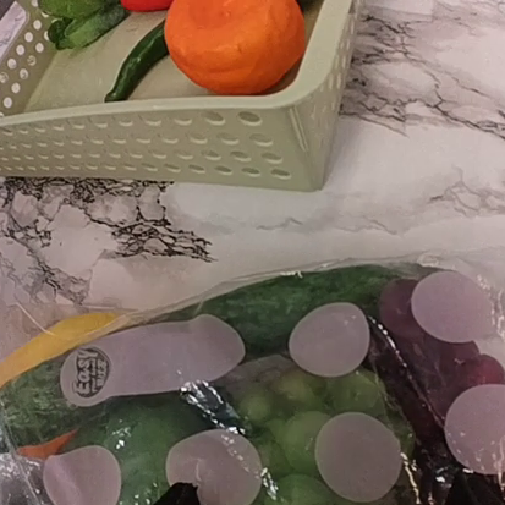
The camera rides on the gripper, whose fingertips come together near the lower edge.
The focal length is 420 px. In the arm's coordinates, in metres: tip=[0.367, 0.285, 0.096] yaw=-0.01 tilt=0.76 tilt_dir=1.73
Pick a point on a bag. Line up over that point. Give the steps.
Bag: at (346, 424)
Going straight down, the gripper lands at: (324, 500)
Gap right in the picture: about 0.005 m
Gap up in the picture: about 0.019 m
Picture right, in the arm's axes = (cos(yaw), sin(yaw)) = (cos(-0.01), sin(-0.01)) = (1.000, -0.010)
Picture up, in the arm's axes = (-sin(yaw), cos(yaw)) = (0.010, 1.000)
Move = gap right * picture right + gap up * picture up = 0.005 * (1.000, -0.010) + 0.019 * (0.010, 1.000) = (0.005, 0.019) m
Goal = tip + move = (0.367, 0.285) + (0.005, 0.019) = (0.372, 0.304) m
Length of the move = sqrt(0.005^2 + 0.019^2) = 0.01965 m
Lined up before the move (within 0.02 m)? 0.01965 < 0.02, so yes
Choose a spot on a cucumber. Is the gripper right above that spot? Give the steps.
Cucumber: at (263, 311)
Going straight down, the gripper lands at: (324, 500)
Gap right in the picture: about -0.024 m
Gap up in the picture: about 0.055 m
Picture right, in the arm's axes = (cos(yaw), sin(yaw)) = (cos(-0.01), sin(-0.01)) = (1.000, -0.010)
Picture up, in the arm's axes = (-sin(yaw), cos(yaw)) = (0.010, 1.000)
Move = gap right * picture right + gap up * picture up = -0.024 * (1.000, -0.010) + 0.055 * (0.010, 1.000) = (-0.023, 0.055) m
Goal = tip + move = (0.367, 0.285) + (-0.023, 0.055) = (0.344, 0.340) m
Length of the move = sqrt((-0.023)^2 + 0.055^2) = 0.060 m
Lined up (within 0.02 m)? 0.060 >= 0.02, so no
